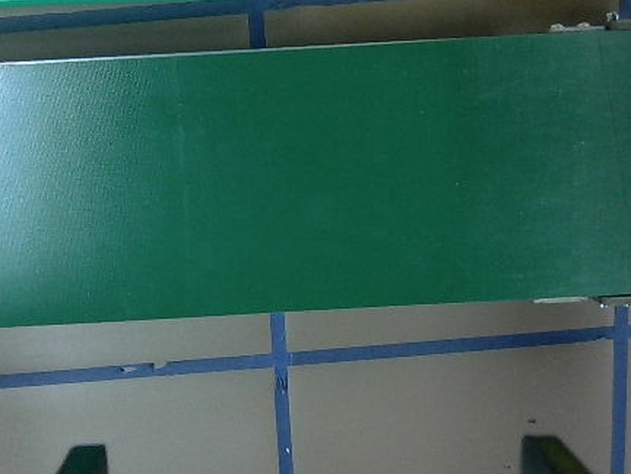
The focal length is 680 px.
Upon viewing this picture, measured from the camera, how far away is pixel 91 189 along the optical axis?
36.9 centimetres

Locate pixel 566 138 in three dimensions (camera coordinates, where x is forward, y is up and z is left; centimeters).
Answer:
(38.4, 5.5, -13.9)

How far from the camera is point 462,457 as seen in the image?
50.2 centimetres

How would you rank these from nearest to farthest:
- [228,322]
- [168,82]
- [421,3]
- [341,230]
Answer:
[168,82], [341,230], [421,3], [228,322]

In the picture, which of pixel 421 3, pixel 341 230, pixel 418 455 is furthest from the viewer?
pixel 418 455

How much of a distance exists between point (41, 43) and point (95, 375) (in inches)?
8.93

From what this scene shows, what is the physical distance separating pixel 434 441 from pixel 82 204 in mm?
299

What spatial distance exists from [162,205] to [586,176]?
0.781ft

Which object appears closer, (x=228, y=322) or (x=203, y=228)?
(x=203, y=228)

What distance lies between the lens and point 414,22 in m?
0.432

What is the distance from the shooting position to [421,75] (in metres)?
0.370

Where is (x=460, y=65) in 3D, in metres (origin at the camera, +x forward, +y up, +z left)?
(0.371, 0.094, -0.079)

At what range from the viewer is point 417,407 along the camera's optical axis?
490mm

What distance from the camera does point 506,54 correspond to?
371mm

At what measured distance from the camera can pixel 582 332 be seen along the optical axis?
488 millimetres

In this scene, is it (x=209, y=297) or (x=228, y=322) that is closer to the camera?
(x=209, y=297)

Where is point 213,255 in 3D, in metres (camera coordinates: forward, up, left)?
(0.381, -0.010, 0.058)

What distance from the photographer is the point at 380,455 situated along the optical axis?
0.497m

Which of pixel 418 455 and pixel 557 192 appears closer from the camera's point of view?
pixel 557 192

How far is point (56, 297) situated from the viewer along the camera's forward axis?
379 mm

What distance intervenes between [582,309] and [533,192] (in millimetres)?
136

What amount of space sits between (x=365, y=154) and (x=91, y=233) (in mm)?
161

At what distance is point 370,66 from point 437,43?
3.8 cm
